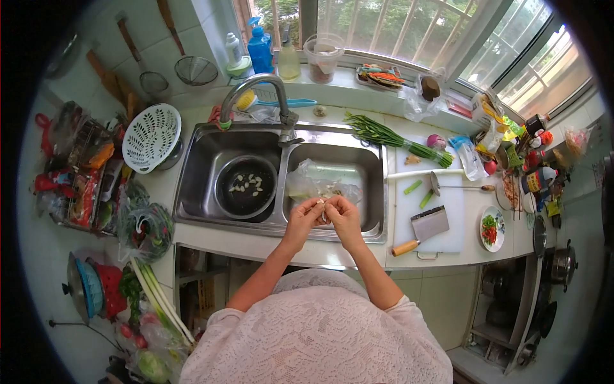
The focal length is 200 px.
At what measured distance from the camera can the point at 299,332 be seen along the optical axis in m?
0.24

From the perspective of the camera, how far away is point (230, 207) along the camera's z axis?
2.570 feet

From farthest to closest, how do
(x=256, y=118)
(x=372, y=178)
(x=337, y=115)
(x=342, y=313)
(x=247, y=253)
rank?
(x=372, y=178) → (x=337, y=115) → (x=247, y=253) → (x=256, y=118) → (x=342, y=313)

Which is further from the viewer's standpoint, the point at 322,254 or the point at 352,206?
the point at 322,254

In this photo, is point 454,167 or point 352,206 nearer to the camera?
point 352,206

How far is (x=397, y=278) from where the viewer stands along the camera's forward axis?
1.29m

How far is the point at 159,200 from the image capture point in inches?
22.75

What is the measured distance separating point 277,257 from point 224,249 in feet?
1.06

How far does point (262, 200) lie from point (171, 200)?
38.7cm

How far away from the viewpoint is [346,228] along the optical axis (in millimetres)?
395

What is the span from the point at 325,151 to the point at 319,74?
0.31 meters

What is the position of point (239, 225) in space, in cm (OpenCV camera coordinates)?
(-25.9, 7.6, 61.7)

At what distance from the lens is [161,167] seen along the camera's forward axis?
1.916ft

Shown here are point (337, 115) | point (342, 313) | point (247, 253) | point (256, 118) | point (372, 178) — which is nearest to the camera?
point (342, 313)

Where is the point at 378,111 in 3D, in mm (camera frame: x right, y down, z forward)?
(249, -371, 719)

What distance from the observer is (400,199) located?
0.64 meters

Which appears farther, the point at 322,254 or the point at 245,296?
the point at 322,254

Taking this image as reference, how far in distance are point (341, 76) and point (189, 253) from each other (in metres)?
1.03

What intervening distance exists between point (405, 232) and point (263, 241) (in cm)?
46.7

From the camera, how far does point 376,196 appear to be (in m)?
0.77

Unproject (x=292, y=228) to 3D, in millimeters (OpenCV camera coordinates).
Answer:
(-50, 53, 392)

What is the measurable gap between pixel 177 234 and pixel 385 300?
0.70 m

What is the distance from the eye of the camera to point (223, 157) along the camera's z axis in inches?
32.85
